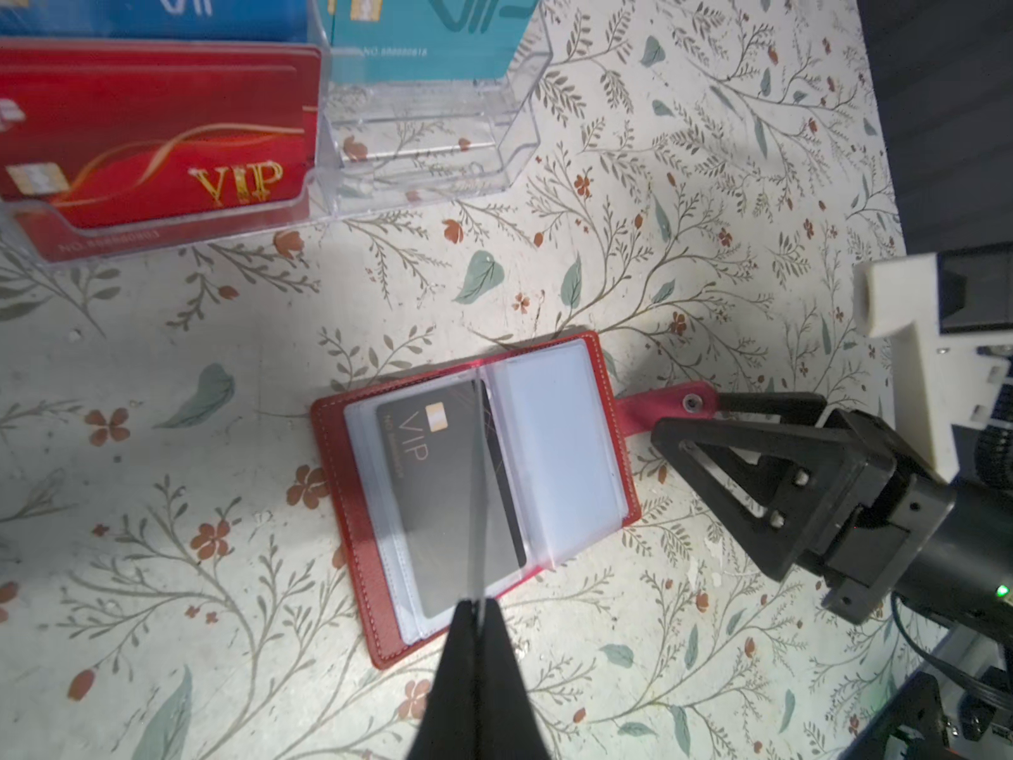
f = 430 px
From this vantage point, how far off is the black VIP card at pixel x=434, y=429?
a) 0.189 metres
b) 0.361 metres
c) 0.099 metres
a
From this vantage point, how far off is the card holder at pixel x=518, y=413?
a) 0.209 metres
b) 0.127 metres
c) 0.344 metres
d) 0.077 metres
a
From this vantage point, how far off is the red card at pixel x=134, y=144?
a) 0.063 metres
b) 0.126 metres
b
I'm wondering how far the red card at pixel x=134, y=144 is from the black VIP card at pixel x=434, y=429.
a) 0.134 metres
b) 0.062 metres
a
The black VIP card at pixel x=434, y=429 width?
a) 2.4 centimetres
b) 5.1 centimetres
b
